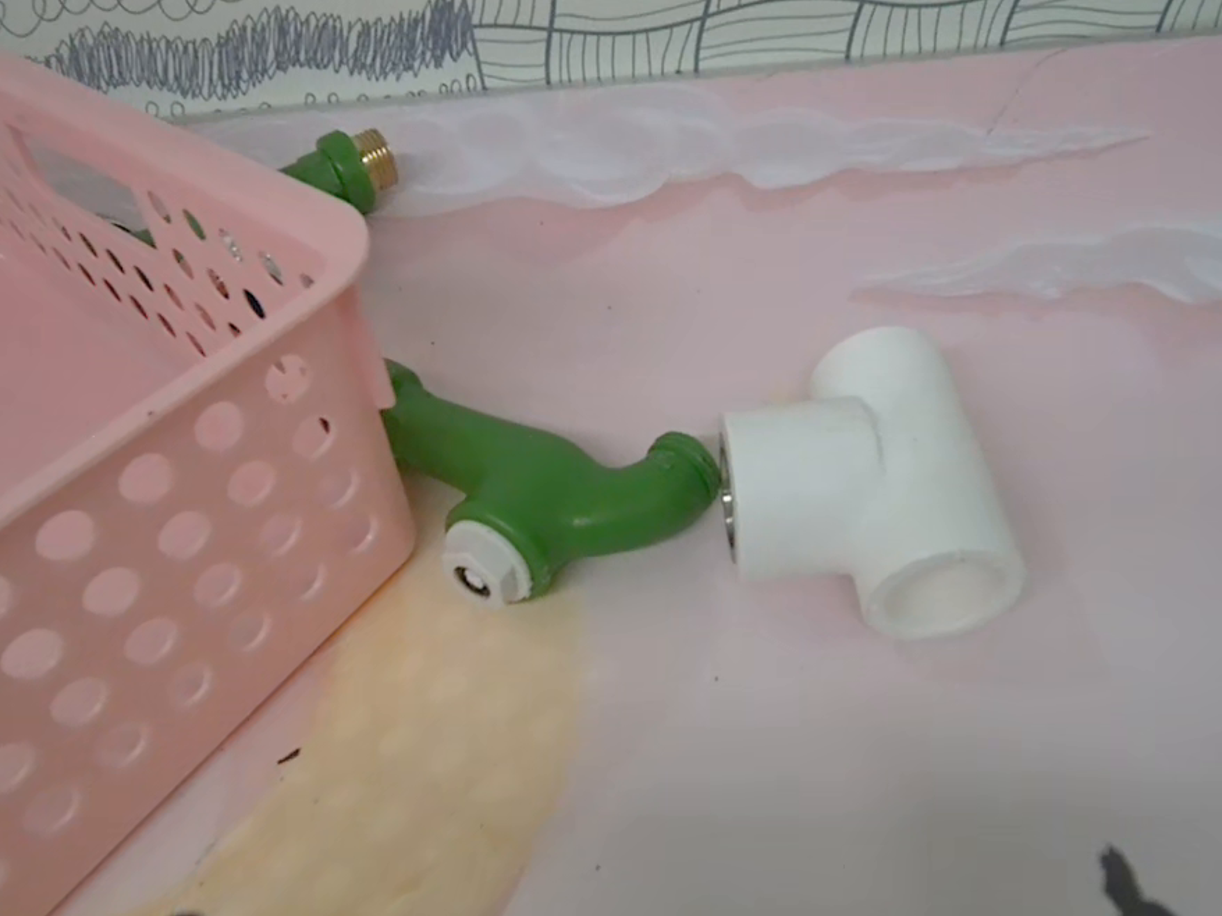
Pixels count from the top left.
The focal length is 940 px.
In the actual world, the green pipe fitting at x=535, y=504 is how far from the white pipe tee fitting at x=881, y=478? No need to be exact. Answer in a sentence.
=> In the real scene, the green pipe fitting at x=535, y=504 and the white pipe tee fitting at x=881, y=478 are separated by 8 cm, point to point.
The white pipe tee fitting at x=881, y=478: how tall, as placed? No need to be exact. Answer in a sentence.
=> In this pose, the height of the white pipe tee fitting at x=881, y=478 is 4 cm.
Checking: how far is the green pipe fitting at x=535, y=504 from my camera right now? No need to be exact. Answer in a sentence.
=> Looking through the camera, the green pipe fitting at x=535, y=504 is about 22 cm away.
